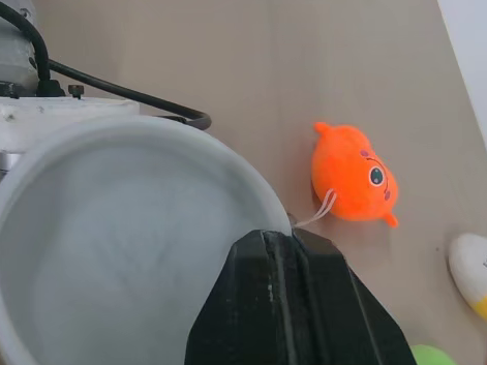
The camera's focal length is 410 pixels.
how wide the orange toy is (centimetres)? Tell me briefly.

6.6 cm or so.

